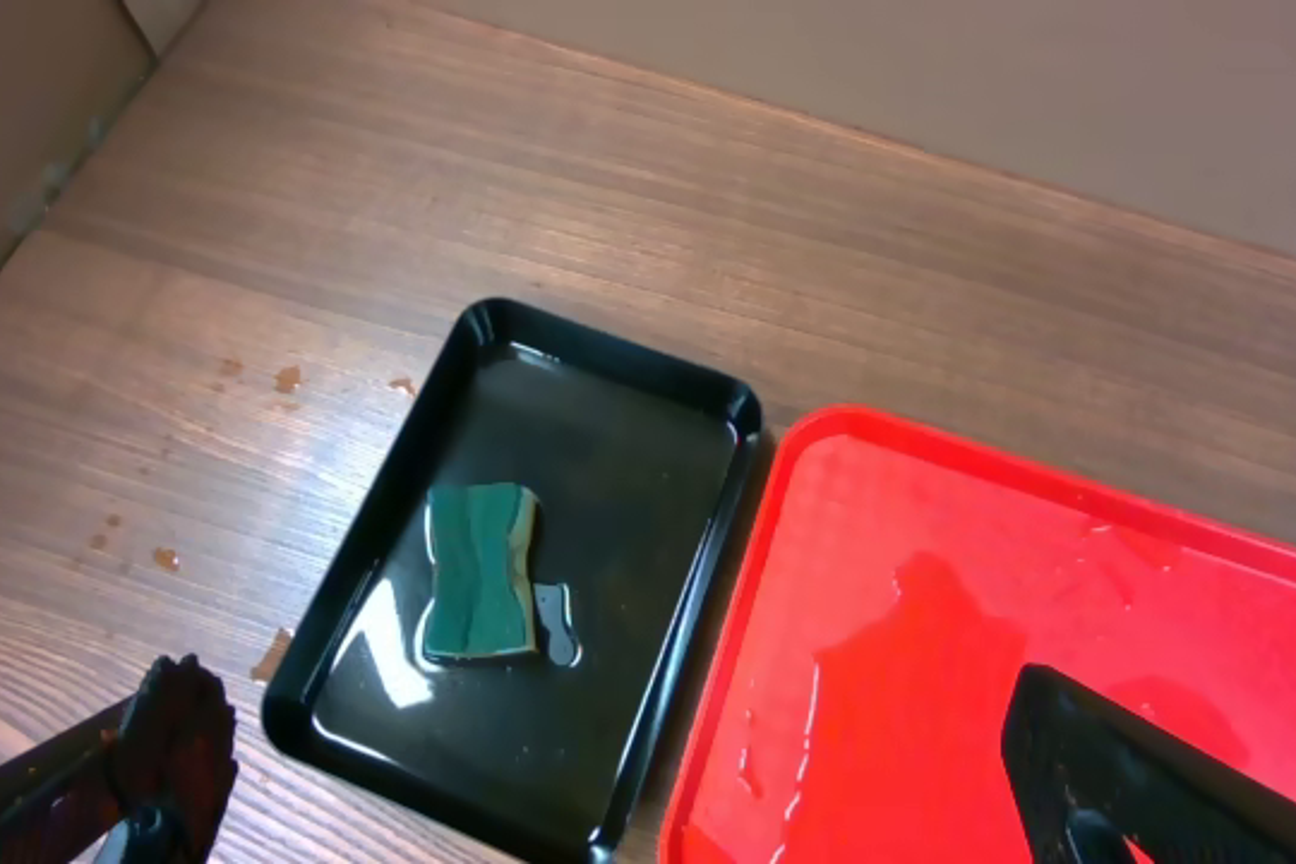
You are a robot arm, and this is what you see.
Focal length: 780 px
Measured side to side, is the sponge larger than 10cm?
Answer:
no
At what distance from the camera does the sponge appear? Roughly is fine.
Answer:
about 42cm
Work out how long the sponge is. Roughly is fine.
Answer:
about 9cm
